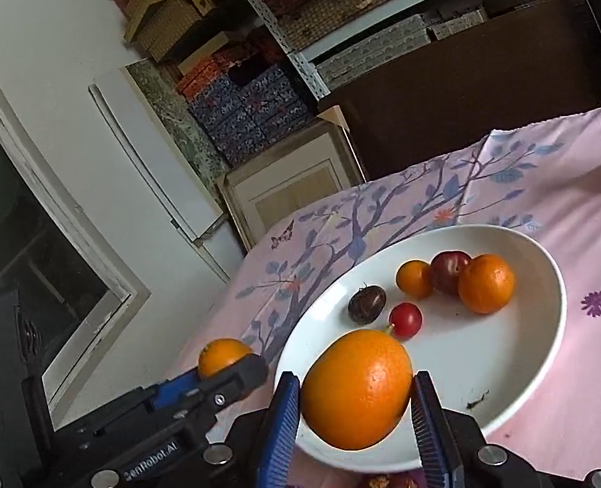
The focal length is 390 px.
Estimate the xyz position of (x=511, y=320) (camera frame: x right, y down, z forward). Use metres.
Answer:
(0.159, 0.056, 0.256)

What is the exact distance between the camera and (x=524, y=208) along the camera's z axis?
0.362 meters

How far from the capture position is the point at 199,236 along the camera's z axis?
62.20 inches

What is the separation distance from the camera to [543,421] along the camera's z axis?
0.184 m

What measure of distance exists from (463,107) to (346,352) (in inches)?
43.71

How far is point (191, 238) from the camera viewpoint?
1.556 metres

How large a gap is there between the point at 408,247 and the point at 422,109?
2.799 feet

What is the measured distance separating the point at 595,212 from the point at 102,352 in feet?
4.610

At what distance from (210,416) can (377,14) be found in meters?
1.170

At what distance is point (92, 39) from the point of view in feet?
4.429

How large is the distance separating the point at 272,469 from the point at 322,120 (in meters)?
1.262

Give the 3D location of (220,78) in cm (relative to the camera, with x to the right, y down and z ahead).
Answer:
(-34.9, -69.0, 148.0)

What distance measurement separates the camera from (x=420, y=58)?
1.013 metres

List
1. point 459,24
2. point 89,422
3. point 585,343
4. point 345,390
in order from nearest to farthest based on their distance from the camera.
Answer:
point 345,390, point 89,422, point 585,343, point 459,24

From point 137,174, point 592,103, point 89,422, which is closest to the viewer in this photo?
point 89,422

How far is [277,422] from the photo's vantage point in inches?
3.44

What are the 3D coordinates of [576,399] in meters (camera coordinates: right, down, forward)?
(0.169, 0.094, 0.178)

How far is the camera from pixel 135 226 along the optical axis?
1.399 metres

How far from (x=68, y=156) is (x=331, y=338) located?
133.4 centimetres

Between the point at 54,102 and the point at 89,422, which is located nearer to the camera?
the point at 89,422

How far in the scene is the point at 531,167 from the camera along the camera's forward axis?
0.411 meters

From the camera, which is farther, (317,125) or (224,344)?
(317,125)

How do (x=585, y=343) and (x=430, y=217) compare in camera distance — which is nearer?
(x=585, y=343)
